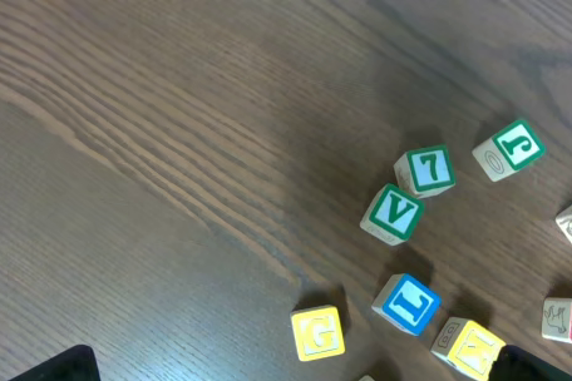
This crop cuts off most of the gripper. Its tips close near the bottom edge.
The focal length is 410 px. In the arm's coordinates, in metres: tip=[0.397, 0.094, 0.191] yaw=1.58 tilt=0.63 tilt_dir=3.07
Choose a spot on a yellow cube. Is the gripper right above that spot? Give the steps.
Yellow cube: pixel (315, 321)
Where the gripper would land: (272, 322)
Offset right in the image ≈ 0.027 m
Offset up in the image ≈ 0.003 m
Image right, in the arm's axes = (cos(yaw), sin(yaw)) = (cos(1.58), sin(1.58)) = (-0.009, 1.000)
Image up, in the arm's axes = (-sin(yaw), cos(yaw)) = (-1.000, -0.009)
Move = offset right · image right + offset up · image up = 0.027 · (-0.009, 1.000) + 0.003 · (-1.000, -0.009) = (-0.003, 0.027) m
Target = tip + move = (0.397, 0.094) + (-0.003, 0.027) = (0.394, 0.121) m
Distance to move = √((-0.003)² + 0.027²) = 0.027 m
Lined up (within 0.02 m)? 0.027 ≥ 0.02, so no
